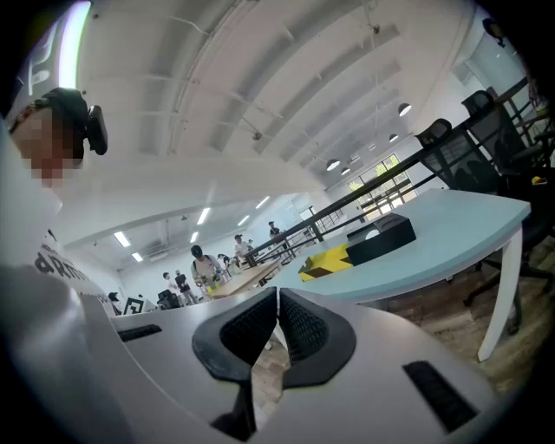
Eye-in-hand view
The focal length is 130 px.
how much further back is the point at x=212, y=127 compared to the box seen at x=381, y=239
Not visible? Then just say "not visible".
1.99 m

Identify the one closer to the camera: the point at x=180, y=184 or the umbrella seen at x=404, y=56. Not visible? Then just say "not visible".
not visible

